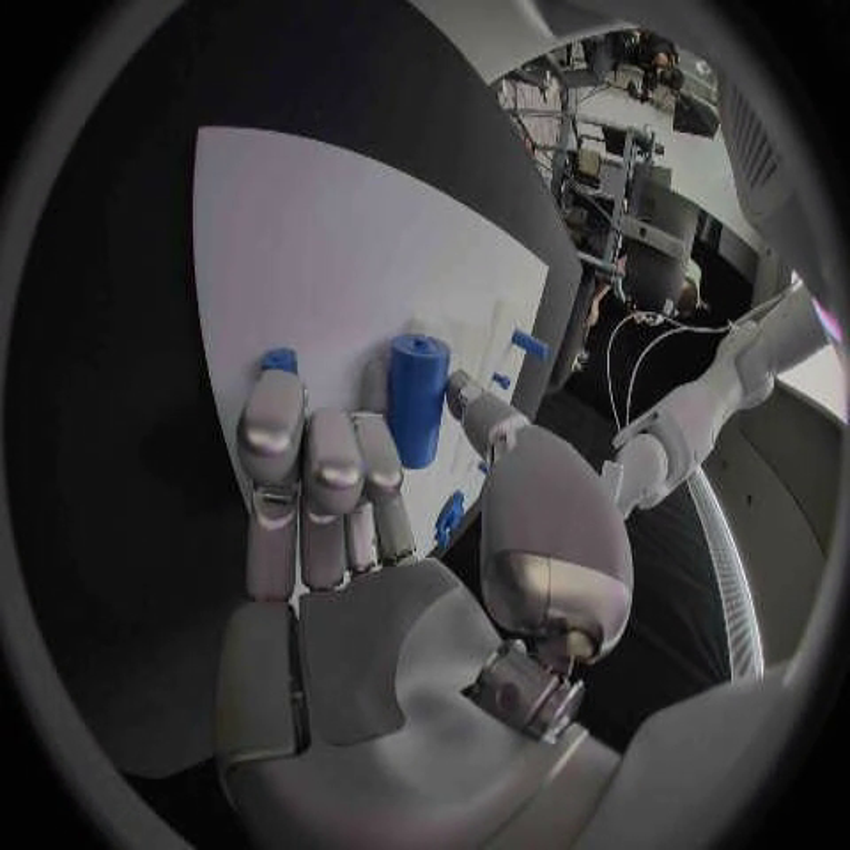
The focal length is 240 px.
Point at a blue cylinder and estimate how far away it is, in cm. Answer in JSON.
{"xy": [417, 363], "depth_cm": 12.7}
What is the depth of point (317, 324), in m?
0.10
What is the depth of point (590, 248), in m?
1.03
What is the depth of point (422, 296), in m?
0.14
